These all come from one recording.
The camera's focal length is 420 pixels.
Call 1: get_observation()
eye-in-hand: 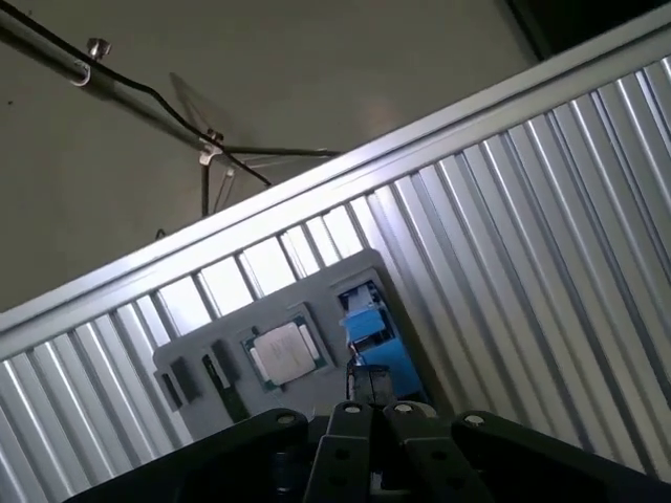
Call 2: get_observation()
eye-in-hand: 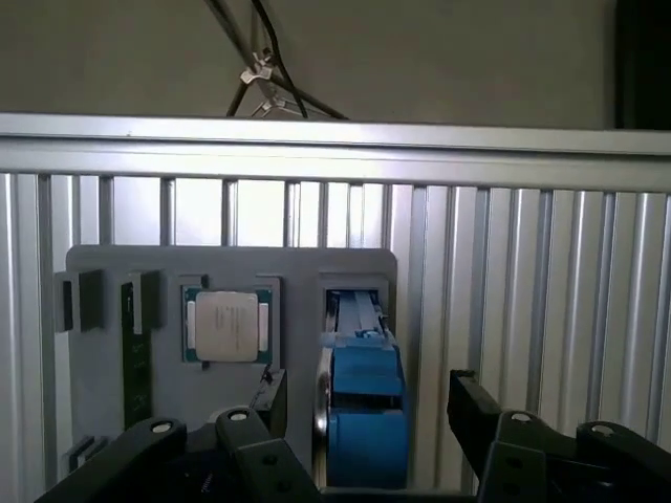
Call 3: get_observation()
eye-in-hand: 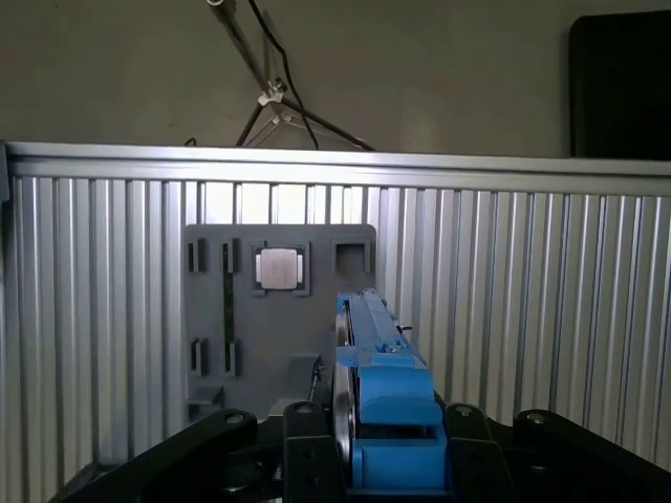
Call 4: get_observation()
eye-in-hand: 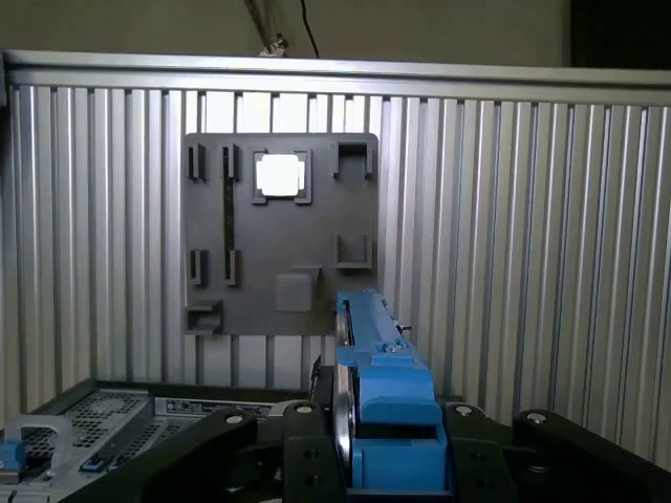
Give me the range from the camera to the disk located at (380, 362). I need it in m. 0.118 m
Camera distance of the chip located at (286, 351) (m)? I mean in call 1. 0.323 m
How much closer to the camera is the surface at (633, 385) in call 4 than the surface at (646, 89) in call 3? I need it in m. 0.685 m
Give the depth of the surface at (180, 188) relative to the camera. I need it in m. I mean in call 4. 0.444 m
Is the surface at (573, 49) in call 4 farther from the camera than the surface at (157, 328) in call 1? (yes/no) yes
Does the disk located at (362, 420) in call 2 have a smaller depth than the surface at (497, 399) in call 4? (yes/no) yes
